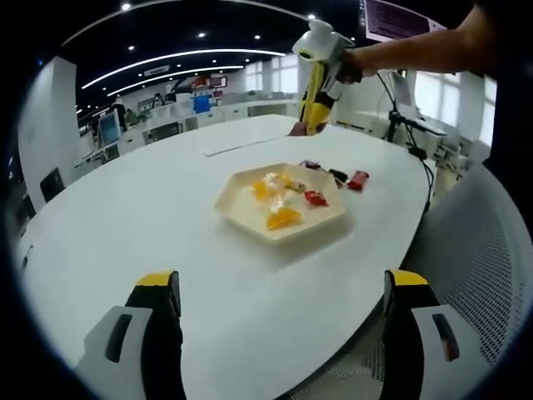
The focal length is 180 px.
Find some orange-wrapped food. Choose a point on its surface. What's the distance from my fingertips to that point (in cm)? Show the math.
Where the fingertips would meet: pixel (273, 267), depth: about 12.4 cm
Orange-wrapped food: pixel (287, 217), depth: about 26.4 cm
Ahead = object depth - fingertip depth = 26.4 - 12.4 = 14.0 cm
Right of the fingertips: about 1.9 cm
Down from the fingertips: about -2.4 cm
Distance = sqrt(ahead^2 + right^2 + down^2) = sqrt(14.0^2 + 1.9^2 + (-2.4)^2) = 14.3 cm
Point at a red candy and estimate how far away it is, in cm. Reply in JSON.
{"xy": [315, 197], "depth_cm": 29.7}
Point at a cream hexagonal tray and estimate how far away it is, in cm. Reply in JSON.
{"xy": [237, 204], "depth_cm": 31.0}
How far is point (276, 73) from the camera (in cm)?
484.2
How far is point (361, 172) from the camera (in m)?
0.386
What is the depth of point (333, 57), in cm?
21.3
